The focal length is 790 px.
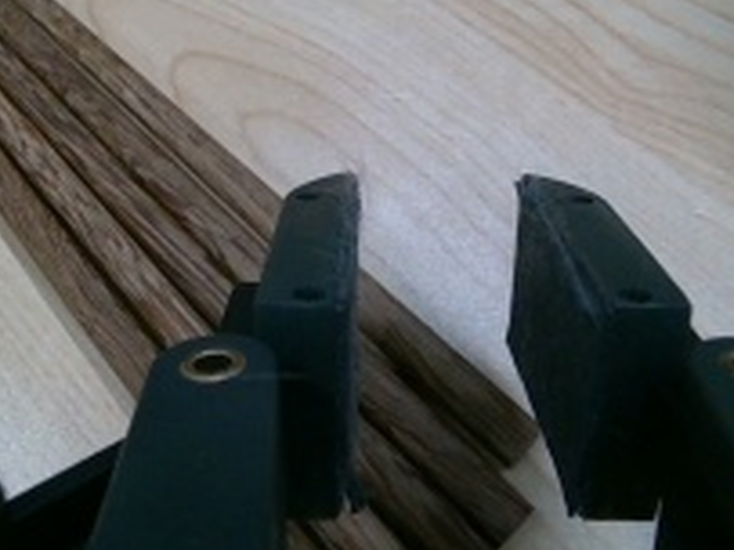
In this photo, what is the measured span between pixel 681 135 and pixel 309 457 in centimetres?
9.8

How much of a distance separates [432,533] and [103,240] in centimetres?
7.1

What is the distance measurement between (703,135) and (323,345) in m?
0.097

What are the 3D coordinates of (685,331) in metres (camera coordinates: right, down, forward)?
(0.029, 0.005, 0.071)

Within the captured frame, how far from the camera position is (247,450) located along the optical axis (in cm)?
6.0

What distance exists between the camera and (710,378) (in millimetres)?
67

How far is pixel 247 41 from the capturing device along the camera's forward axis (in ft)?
0.509

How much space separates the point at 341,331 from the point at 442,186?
0.221 feet

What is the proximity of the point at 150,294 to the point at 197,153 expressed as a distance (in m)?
0.029

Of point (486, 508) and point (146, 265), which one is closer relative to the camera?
point (486, 508)

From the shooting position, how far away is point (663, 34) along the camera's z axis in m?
0.151

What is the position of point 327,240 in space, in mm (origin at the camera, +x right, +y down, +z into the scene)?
(-4, -4, 84)

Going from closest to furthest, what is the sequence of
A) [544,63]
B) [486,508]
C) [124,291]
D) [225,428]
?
[225,428] < [486,508] < [124,291] < [544,63]

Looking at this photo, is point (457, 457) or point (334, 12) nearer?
point (457, 457)

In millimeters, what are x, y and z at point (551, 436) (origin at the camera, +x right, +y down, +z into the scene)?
(20, 17, 85)

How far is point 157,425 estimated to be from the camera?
6.2 centimetres

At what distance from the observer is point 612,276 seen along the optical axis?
7.5cm

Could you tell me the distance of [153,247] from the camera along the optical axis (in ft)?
0.434

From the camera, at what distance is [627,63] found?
0.147m

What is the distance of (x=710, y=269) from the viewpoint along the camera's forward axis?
0.412 ft

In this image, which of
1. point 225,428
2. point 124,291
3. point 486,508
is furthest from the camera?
point 124,291

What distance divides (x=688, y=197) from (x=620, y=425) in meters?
0.071
